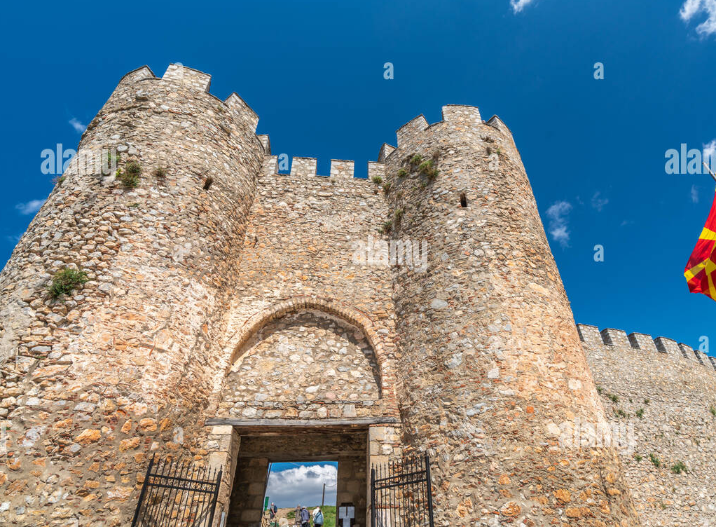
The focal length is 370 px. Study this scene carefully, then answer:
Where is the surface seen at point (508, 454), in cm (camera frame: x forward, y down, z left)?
(574, 312, -247)

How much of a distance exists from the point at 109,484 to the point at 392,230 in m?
7.89

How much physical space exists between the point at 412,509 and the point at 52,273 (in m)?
7.35

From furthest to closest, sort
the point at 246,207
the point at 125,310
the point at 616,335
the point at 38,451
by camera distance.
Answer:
1. the point at 616,335
2. the point at 246,207
3. the point at 125,310
4. the point at 38,451

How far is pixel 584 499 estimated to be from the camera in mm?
5234

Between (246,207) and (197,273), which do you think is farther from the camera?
(246,207)

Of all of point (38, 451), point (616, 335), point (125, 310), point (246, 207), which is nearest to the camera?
point (38, 451)

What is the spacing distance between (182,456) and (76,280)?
352 cm

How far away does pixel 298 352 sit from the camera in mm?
8685

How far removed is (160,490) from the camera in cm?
609

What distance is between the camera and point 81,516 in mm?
5235

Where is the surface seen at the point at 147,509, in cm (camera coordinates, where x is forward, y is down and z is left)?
(579, 376, 318)

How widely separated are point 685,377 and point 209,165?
2163 centimetres

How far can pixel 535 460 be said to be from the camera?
5605 mm

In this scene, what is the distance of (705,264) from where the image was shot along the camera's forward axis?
23.6ft

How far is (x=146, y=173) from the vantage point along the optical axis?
27.7 feet

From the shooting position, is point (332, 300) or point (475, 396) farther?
point (332, 300)

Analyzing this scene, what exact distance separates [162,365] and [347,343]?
3.80 metres

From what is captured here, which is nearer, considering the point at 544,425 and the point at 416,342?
the point at 544,425

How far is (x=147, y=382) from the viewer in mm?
6521

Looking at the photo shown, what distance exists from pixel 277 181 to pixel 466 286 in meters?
6.74

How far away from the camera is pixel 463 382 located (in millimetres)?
6649

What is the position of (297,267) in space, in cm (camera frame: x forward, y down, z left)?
(985, 12, 151)
